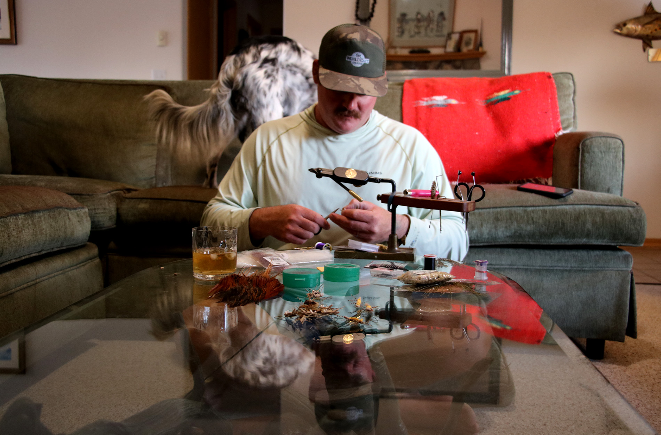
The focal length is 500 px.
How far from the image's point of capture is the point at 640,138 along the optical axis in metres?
3.29

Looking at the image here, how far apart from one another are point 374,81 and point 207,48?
2.96 metres

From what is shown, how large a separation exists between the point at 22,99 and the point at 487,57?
2.72m

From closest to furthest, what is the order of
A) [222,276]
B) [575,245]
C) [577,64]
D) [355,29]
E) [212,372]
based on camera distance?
[212,372], [222,276], [355,29], [575,245], [577,64]

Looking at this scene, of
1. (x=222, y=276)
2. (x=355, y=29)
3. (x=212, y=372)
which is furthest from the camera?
(x=355, y=29)

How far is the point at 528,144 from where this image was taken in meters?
1.97

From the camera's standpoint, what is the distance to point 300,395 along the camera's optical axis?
455 mm

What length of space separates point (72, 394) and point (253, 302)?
11.8 inches

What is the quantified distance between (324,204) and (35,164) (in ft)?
5.11

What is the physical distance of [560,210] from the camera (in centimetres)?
154

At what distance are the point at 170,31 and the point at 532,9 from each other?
99.2 inches

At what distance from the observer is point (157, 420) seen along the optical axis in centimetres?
43

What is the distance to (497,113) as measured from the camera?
2008 mm

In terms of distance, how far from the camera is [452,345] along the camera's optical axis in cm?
58

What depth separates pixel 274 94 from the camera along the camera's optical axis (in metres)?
2.12

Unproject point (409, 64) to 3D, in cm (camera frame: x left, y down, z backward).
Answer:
(-54, -104, -338)

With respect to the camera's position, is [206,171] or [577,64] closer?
[206,171]

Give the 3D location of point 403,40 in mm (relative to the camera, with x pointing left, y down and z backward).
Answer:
(-495, -1204, -3365)

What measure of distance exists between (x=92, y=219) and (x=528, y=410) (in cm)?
167

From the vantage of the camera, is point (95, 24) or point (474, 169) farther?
point (95, 24)

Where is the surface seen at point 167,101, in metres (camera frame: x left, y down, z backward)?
(0.74, -0.53, -2.25)

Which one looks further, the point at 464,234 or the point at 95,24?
the point at 95,24

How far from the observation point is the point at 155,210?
5.88ft
